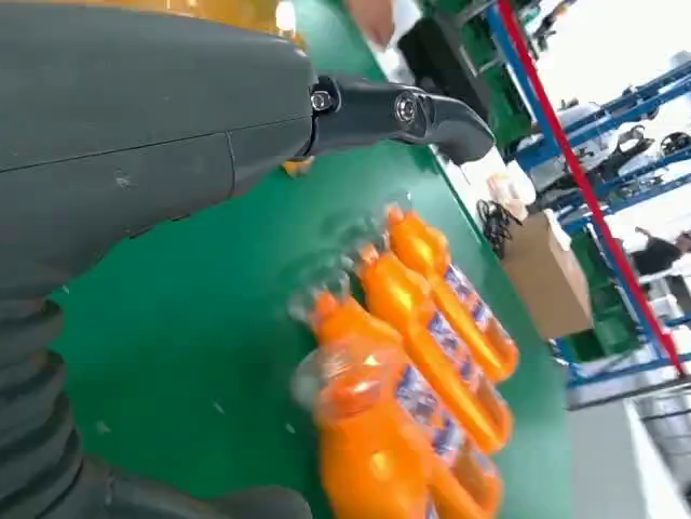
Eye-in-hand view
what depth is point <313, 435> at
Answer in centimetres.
around 36.5 centimetres
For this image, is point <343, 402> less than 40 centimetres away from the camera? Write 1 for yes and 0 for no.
1
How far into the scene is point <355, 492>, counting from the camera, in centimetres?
around 29.9 centimetres
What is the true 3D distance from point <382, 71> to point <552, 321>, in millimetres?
around 577 millimetres
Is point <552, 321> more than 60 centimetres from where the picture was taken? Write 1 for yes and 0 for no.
1
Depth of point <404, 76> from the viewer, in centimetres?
around 85.3 centimetres
